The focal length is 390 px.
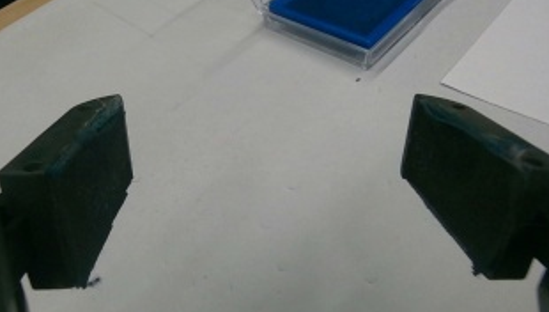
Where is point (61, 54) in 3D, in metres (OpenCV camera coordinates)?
(-0.174, -0.083, 0.298)

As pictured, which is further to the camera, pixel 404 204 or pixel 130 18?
pixel 130 18

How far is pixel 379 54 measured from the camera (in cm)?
23.0

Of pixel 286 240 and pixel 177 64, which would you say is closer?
pixel 286 240

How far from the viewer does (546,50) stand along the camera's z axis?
0.715ft

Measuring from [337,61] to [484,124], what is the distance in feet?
0.528

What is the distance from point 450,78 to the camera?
0.217 metres

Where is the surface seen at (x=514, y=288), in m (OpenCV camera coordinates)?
(0.089, 0.049, 0.151)

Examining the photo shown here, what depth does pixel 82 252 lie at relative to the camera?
0.075 meters

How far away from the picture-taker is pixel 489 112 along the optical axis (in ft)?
0.654

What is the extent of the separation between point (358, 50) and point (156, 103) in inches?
5.07

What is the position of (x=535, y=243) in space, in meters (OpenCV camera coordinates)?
(0.051, 0.017, 0.079)

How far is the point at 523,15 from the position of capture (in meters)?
0.238

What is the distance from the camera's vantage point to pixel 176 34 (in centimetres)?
28.8

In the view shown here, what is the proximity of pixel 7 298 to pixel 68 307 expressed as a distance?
14.3 cm

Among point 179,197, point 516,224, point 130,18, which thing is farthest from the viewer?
point 130,18

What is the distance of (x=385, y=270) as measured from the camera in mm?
161

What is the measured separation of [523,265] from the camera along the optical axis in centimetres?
8.2

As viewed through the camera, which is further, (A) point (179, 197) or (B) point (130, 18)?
(B) point (130, 18)

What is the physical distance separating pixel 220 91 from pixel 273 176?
7.6 cm

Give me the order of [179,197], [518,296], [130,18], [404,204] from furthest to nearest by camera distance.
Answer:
1. [130,18]
2. [179,197]
3. [404,204]
4. [518,296]

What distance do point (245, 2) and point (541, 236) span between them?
270mm

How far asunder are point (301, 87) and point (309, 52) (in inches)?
1.31
